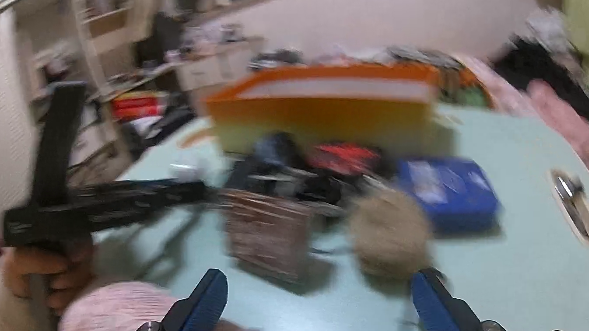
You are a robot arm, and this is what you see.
The depth of the blue flat tin is 163 millimeters.
The estimated width of the tan fluffy ball is 40 millimeters.
The distance between the lens and the tan fluffy ball is 130 millimeters.
The distance between the lens and the brown printed carton is 140 millimeters.
Measured point to point, the blue flat tin seen at x=450, y=186 and the tan fluffy ball seen at x=388, y=234 are 66 millimeters apart.
